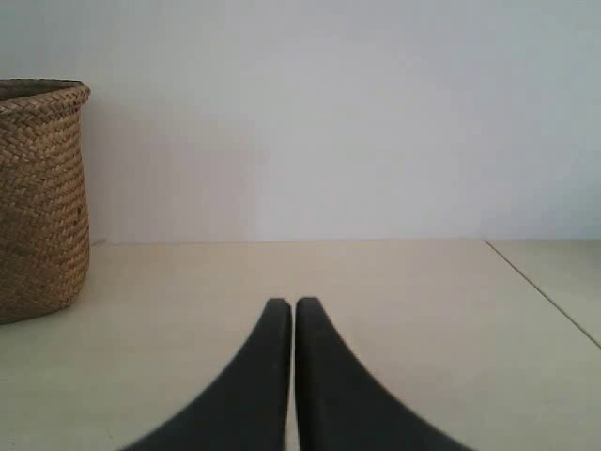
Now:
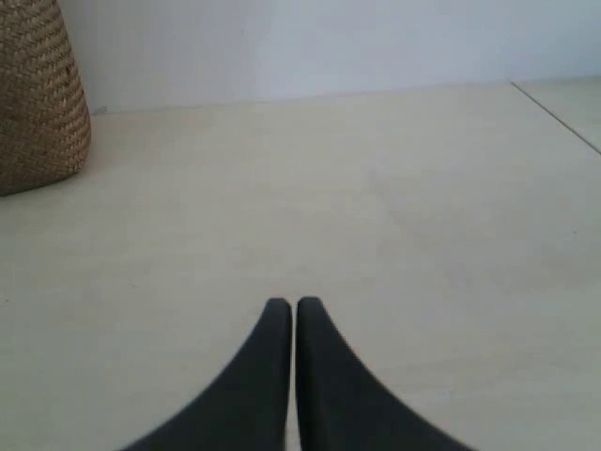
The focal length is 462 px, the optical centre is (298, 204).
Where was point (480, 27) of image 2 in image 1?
[454, 191]
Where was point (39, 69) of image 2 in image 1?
[54, 210]
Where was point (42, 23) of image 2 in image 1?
[64, 171]
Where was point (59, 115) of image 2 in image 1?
[63, 251]
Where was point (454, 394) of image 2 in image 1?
out of view
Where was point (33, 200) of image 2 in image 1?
[21, 333]
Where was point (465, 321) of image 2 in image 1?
out of view
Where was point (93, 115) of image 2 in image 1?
[92, 245]
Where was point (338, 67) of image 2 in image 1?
[327, 216]
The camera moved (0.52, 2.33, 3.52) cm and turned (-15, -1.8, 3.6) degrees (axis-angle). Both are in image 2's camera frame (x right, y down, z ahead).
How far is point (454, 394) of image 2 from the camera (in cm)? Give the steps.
In image 1: out of view, so can't triangulate
Estimated depth ≈ 28.5 cm
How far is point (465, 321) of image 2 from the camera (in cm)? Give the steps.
In image 1: out of view, so can't triangulate
Estimated depth ≈ 33.0 cm
